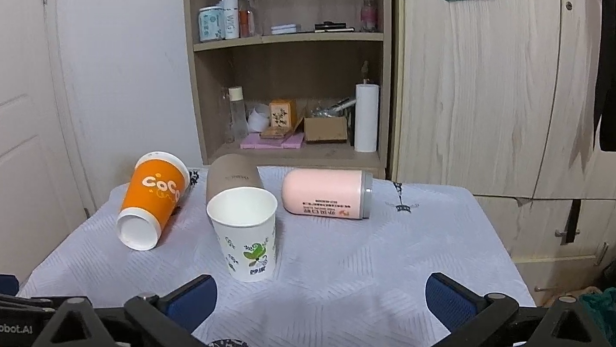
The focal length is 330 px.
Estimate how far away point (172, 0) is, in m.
0.910
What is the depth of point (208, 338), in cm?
25.7
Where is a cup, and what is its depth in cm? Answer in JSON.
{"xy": [242, 213], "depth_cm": 33.0}
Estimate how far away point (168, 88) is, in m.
1.076
